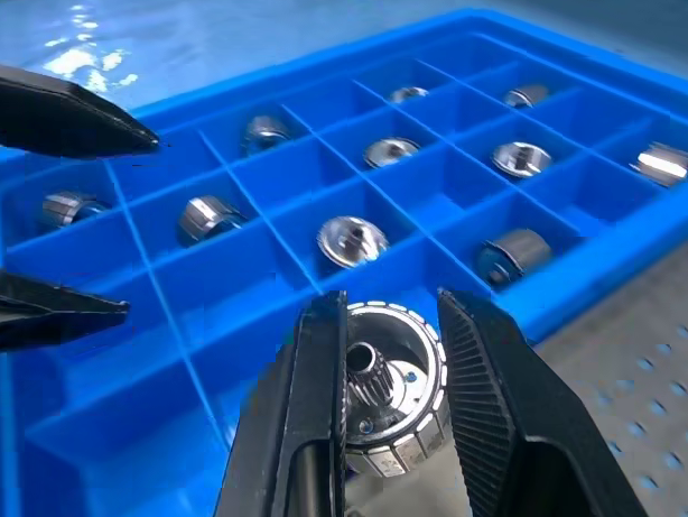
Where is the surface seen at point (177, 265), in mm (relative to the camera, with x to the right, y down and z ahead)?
(-74, 3, 196)

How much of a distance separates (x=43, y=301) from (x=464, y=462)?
108 mm

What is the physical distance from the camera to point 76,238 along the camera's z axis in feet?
0.697

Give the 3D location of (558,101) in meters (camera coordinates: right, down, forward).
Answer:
(0.129, -0.094, 0.262)

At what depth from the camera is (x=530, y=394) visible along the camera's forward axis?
0.212 ft

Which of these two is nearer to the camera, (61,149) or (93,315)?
(93,315)

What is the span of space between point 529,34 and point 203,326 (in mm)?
268

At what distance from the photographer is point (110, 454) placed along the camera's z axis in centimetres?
16.6

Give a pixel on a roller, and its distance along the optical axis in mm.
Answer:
[386,402], 101 mm

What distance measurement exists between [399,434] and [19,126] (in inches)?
5.71

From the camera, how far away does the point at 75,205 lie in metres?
0.221

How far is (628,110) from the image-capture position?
24.3cm

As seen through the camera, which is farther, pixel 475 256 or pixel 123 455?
pixel 475 256

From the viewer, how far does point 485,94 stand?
268 mm

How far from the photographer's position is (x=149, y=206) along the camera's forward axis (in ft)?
0.738

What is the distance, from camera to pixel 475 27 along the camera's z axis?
314mm

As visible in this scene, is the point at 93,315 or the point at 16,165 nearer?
the point at 93,315

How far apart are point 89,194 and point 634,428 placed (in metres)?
0.281
